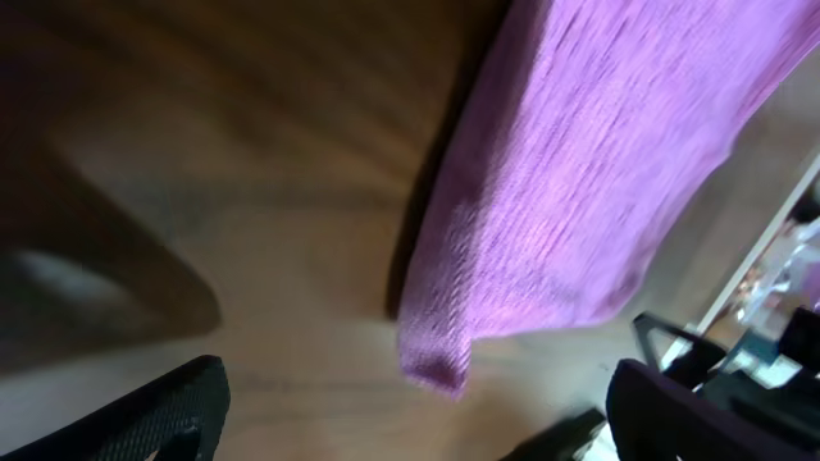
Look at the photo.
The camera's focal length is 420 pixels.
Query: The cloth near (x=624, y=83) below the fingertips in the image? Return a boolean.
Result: False.
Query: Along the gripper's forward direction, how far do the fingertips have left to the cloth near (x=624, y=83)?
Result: 4.3 in forward.
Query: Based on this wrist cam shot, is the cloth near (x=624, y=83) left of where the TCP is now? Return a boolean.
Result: False
